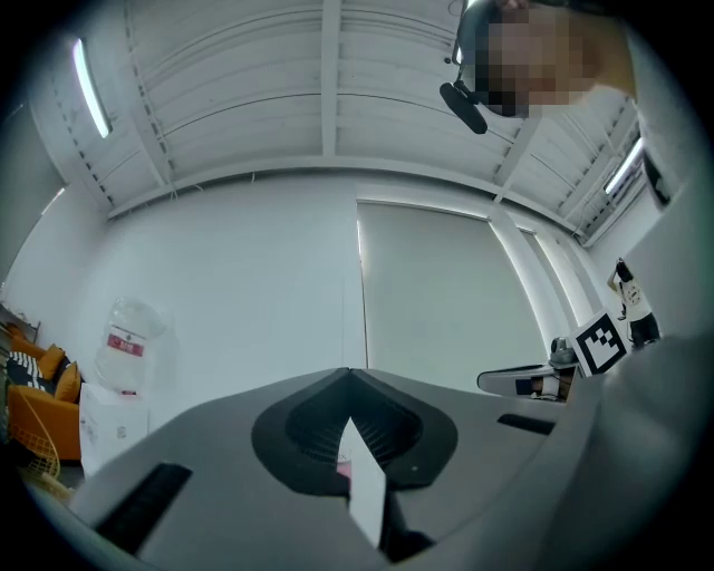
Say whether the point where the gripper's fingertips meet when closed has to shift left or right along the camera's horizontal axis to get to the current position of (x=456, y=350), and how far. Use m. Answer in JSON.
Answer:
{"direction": "right", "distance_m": 0.581}

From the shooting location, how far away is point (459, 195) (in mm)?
1445

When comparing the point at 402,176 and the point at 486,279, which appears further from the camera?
the point at 402,176

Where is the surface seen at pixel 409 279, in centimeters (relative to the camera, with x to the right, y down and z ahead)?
(36.5, -3.7, 107.1)

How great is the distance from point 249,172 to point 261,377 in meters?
1.720

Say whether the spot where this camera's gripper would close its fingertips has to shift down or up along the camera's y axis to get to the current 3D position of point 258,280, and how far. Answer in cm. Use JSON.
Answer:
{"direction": "up", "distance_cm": 7.7}

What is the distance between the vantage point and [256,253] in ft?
2.953

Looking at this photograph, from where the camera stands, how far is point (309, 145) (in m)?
1.263

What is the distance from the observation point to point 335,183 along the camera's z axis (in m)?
1.366

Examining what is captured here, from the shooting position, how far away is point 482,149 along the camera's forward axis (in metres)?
1.210

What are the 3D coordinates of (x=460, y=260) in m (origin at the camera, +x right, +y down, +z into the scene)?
(0.847, -0.197, 1.210)

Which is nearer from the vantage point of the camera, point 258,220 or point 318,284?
point 318,284

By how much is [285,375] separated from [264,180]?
1.708 metres

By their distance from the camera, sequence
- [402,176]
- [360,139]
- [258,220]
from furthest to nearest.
[402,176] > [360,139] > [258,220]

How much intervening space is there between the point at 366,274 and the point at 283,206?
808 millimetres

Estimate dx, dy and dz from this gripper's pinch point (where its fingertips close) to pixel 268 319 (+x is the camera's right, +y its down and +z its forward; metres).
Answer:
(-0.400, 0.104, 0.598)

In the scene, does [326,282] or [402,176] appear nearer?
[326,282]

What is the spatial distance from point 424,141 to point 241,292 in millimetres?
1923

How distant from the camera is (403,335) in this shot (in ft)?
2.877

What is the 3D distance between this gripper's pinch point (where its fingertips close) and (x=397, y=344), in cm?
81.4

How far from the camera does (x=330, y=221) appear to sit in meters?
1.084

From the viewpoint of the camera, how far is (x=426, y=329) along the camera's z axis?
0.901 meters

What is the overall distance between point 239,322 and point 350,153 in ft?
5.417

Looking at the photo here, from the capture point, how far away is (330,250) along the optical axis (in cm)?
94.6

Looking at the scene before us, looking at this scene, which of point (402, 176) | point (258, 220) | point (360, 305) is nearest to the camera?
point (360, 305)

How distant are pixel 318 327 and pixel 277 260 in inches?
18.01

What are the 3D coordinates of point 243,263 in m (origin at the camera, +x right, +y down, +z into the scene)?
(-0.634, -0.122, 0.857)
